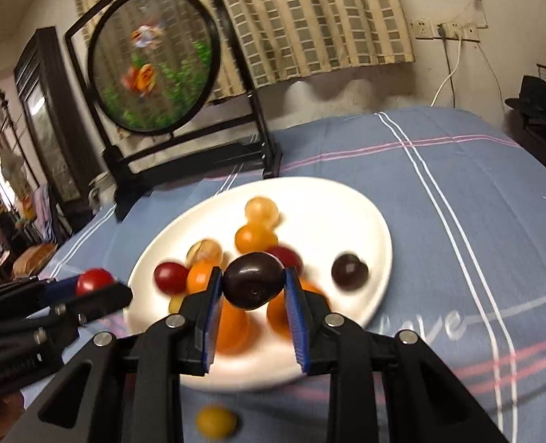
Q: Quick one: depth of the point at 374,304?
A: 13.9 cm
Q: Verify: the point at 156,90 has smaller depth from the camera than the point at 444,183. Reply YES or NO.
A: NO
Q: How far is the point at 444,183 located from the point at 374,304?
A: 19.3 cm
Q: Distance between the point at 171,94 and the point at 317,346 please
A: 43.7 cm
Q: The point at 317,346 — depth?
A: 7.2 cm
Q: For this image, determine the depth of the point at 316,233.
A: 24.8 cm
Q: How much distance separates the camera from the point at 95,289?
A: 11.0 cm
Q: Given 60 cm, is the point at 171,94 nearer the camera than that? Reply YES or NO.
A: YES
